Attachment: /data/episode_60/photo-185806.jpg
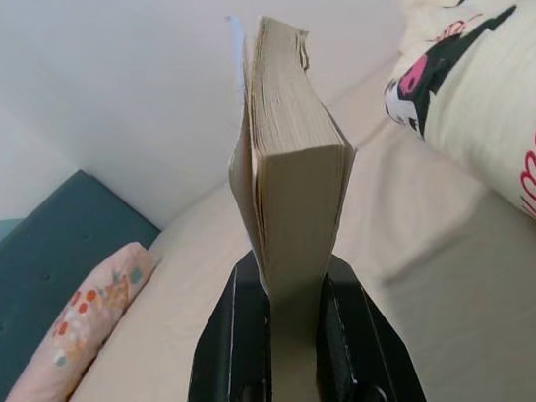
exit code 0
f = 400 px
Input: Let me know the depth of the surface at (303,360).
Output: 0.086m
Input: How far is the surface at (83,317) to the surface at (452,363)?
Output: 1.137m
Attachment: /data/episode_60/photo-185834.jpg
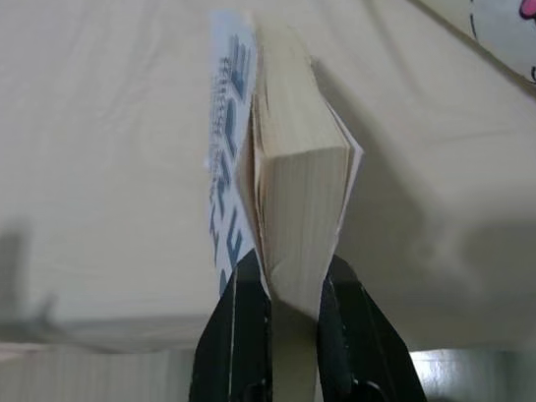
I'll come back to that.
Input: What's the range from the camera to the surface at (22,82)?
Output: 0.423m
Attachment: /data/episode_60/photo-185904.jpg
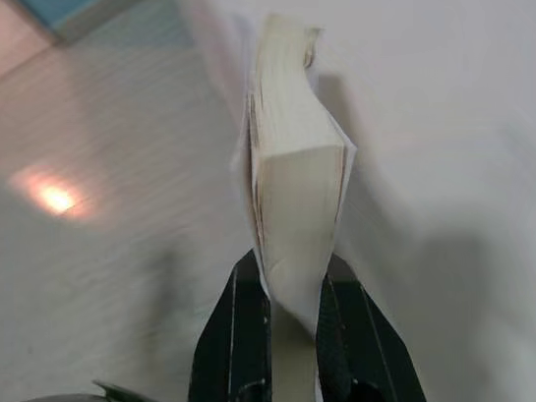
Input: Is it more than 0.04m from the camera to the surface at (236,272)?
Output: yes
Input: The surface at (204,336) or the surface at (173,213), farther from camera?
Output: the surface at (173,213)
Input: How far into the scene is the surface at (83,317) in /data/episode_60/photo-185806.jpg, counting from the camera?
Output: 1.139m
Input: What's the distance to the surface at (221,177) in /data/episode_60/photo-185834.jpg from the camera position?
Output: 0.190m
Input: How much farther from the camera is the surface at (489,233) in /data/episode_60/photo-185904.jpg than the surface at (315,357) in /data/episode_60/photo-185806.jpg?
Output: 0.136m
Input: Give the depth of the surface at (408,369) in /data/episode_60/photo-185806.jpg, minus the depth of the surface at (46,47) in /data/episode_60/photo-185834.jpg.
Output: -0.357m
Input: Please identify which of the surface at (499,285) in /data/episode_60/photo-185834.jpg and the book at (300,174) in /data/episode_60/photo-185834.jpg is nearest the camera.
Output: the book at (300,174) in /data/episode_60/photo-185834.jpg
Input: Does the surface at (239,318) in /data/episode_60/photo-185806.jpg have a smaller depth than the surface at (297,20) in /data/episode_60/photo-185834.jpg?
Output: yes
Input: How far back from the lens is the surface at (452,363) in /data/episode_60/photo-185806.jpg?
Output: 0.243m
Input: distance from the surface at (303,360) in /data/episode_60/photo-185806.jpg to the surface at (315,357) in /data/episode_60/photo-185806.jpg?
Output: 0.003m
